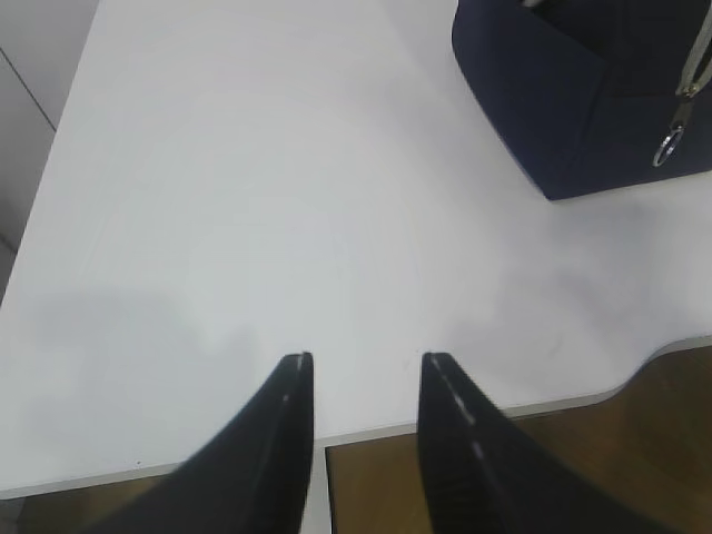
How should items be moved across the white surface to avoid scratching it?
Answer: Lift them rather than dragging.
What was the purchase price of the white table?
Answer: The price of the white table cannot be determined from the photo.
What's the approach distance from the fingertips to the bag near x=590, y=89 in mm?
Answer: 257 millimetres.
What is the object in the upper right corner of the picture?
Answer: It is a dark navy, box-shaped item resembling a bag or storage bin.
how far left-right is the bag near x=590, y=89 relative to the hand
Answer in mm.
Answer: 142 millimetres to the right.
